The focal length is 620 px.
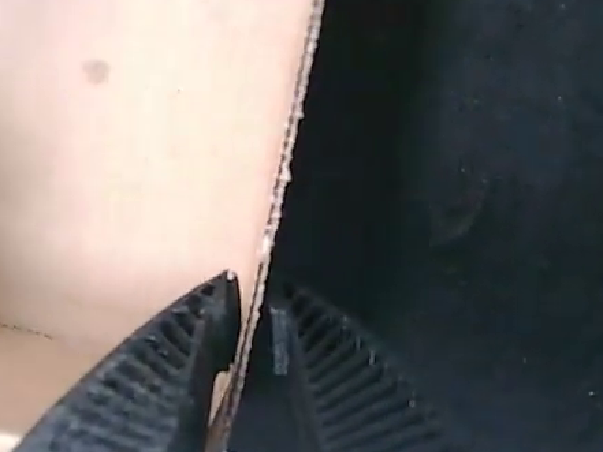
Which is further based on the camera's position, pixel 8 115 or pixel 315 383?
pixel 8 115

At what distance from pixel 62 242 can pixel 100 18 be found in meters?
0.056

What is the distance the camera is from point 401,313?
0.156 meters

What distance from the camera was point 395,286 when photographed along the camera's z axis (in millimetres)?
156

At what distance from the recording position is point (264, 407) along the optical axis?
0.512 ft

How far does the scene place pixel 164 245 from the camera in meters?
0.148

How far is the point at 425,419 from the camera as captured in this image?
91 mm

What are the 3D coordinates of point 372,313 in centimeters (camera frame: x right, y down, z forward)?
(1.8, 2.2, 15.6)

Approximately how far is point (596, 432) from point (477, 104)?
0.086 metres

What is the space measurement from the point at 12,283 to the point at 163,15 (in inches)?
3.00

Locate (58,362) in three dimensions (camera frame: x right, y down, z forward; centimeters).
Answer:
(-5.4, 3.0, 13.7)

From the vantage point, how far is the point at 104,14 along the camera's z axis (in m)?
0.150

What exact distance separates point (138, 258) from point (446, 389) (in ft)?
0.270

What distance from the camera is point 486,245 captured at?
0.507 feet

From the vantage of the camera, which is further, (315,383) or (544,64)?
(544,64)

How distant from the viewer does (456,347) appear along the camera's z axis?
0.511 feet

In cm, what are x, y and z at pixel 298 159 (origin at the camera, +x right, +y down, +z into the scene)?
(-0.1, -1.7, 15.5)

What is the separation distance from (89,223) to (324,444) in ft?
0.296

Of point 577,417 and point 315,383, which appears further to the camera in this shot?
point 577,417

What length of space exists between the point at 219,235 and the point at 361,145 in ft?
0.137

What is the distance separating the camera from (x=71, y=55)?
15.1 cm
